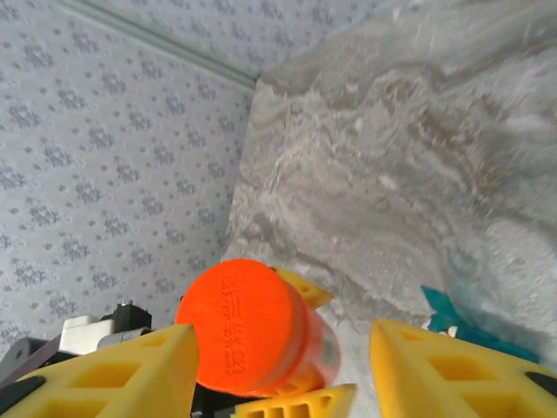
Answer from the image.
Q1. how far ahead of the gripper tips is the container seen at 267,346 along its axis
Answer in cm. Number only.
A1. 1.9

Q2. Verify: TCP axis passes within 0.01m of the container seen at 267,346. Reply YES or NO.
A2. NO

